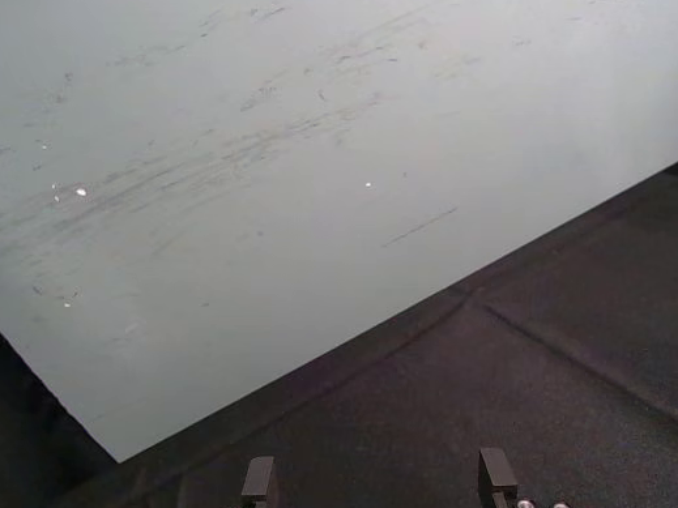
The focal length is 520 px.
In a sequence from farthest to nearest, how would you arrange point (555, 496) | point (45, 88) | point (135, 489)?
point (45, 88), point (135, 489), point (555, 496)

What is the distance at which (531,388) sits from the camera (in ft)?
1.233

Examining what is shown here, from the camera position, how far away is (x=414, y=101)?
648mm

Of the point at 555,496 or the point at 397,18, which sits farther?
the point at 397,18

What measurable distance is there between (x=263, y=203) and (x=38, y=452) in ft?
1.243

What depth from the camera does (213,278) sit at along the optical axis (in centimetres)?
65.0

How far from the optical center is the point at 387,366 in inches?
19.11

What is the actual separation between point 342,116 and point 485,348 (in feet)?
1.100

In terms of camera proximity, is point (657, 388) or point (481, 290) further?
point (481, 290)

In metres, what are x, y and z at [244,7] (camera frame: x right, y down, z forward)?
(-0.106, -0.279, 0.600)

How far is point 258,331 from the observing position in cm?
67.5

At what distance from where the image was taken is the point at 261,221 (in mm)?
646

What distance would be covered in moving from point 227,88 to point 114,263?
9.74 inches

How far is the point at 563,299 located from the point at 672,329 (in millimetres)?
109

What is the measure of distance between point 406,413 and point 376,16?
459 millimetres

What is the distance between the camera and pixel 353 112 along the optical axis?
638mm

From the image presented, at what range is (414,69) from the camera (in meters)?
0.639

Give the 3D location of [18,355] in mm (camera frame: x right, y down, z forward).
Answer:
(-375, 120, 613)

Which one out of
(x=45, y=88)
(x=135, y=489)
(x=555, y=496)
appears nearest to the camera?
(x=555, y=496)

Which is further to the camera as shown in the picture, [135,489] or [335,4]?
[335,4]

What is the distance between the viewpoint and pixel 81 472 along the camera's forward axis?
0.603 m

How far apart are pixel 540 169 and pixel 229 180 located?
420mm

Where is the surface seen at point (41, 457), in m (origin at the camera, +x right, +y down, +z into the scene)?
(-0.333, 0.228, 0.579)
